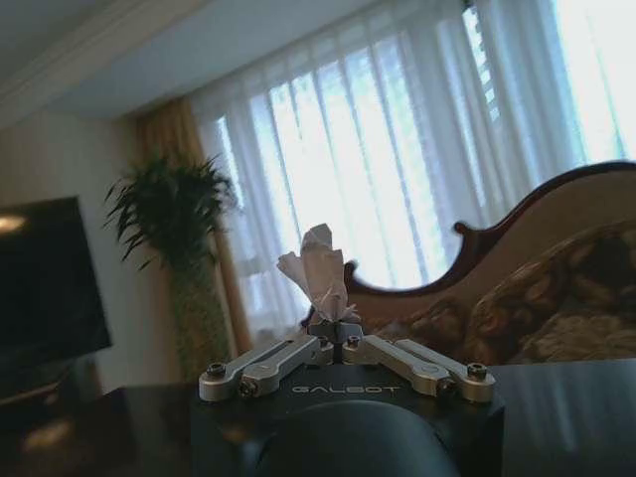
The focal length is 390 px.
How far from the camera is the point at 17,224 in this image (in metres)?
2.136

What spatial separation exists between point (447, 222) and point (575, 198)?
82.6 cm

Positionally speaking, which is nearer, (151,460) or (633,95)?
(151,460)

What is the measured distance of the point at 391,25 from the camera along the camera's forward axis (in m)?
2.299

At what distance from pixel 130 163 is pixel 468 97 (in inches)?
93.71

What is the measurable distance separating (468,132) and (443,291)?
1013 mm

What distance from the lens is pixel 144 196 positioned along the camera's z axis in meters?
2.036

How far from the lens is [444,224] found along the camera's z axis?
7.438 ft

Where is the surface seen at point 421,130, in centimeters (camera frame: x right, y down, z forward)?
(64.1, -64.2, 227.9)

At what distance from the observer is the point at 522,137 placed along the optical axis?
208.0 centimetres

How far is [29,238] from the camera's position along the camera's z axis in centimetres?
215.4

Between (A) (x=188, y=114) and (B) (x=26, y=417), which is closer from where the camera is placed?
(B) (x=26, y=417)

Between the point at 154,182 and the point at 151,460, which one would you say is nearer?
the point at 151,460

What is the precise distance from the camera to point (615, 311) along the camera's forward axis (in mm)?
1192

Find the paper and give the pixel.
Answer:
(320,273)

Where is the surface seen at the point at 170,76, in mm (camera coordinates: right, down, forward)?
(-893, -1026, 2418)

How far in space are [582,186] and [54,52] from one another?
273.7 cm

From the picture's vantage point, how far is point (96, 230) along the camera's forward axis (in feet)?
8.497
